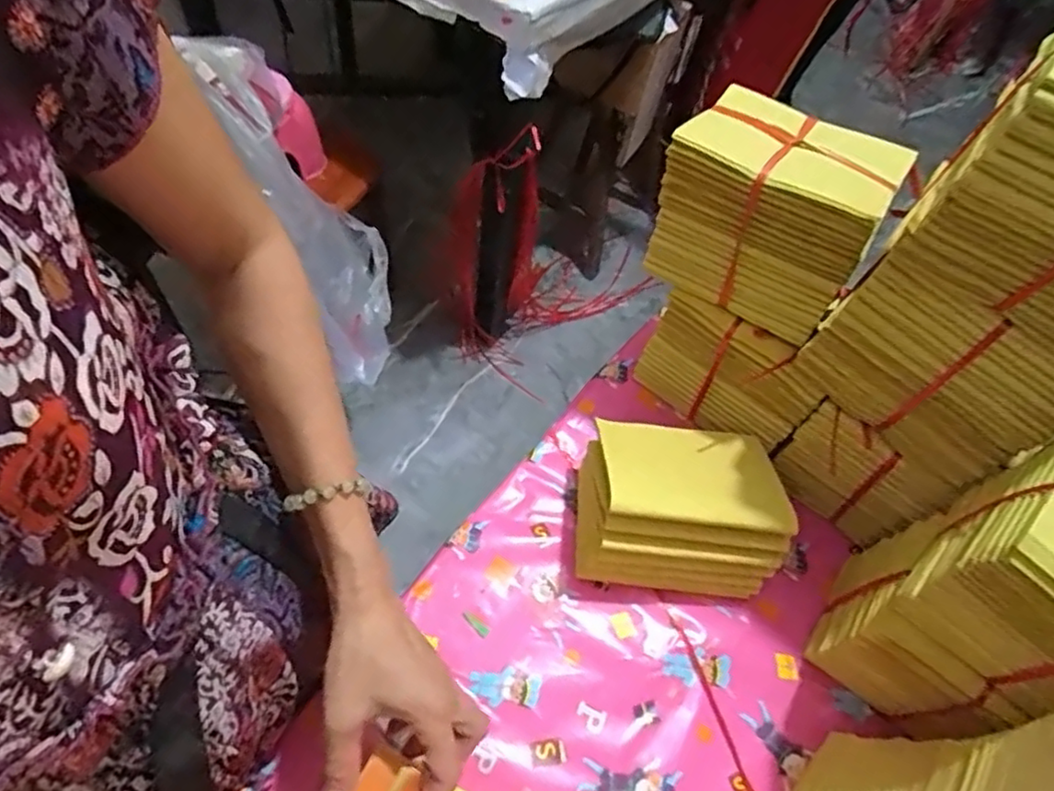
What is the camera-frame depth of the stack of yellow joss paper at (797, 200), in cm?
56.7
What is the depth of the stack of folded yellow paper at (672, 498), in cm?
60.8
